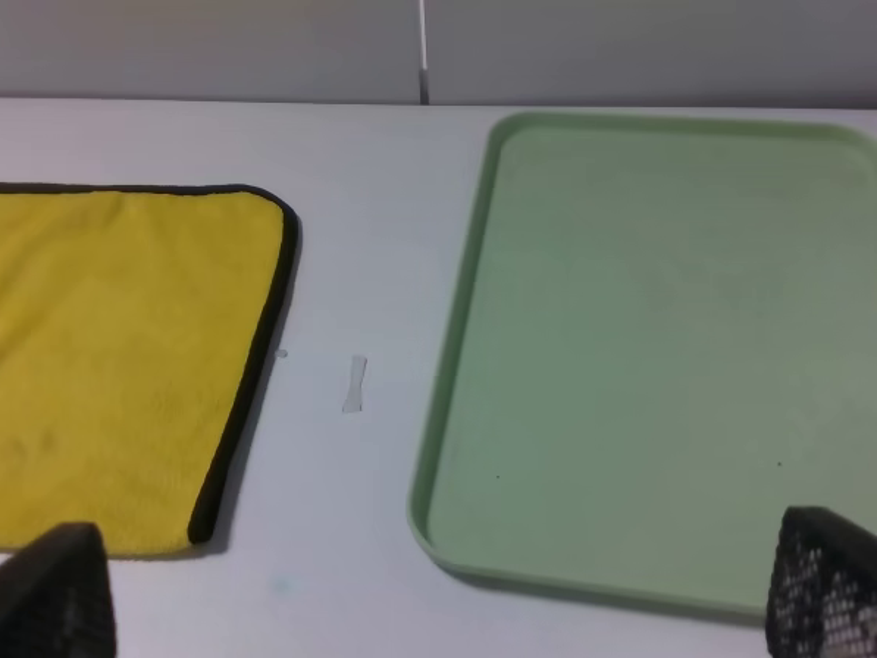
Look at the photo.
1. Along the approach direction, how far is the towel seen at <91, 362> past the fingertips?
The towel seen at <91, 362>: 37.5 centimeters.
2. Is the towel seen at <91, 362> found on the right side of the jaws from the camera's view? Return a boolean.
false
